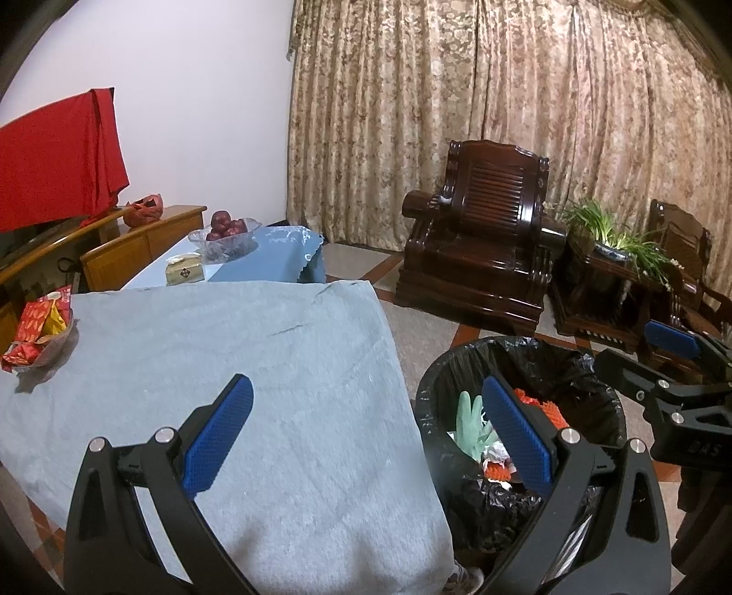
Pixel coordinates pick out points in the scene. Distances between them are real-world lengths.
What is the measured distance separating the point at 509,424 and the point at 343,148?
249.8 cm

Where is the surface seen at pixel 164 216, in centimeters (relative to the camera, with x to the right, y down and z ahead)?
(-115.9, -47.7, 123.6)

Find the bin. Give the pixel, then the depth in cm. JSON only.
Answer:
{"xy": [430, 403], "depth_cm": 34.8}

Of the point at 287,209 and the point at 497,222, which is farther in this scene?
the point at 287,209

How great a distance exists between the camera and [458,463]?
25.4 centimetres

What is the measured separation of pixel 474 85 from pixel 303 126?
157.6 cm

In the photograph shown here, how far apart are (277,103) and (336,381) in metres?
2.673

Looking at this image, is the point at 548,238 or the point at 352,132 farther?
the point at 352,132

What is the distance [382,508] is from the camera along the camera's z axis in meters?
0.238

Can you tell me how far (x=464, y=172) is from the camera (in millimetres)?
1688

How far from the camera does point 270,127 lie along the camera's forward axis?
2090 millimetres

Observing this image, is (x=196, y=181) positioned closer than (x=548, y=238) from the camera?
No

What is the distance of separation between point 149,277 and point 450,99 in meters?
2.112

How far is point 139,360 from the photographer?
404mm

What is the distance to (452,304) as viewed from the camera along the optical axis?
143.3 cm

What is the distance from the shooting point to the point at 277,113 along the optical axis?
82.66 inches

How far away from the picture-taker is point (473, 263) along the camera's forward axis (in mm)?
1303

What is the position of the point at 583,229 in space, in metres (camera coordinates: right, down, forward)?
(1.349, -0.444, 1.343)
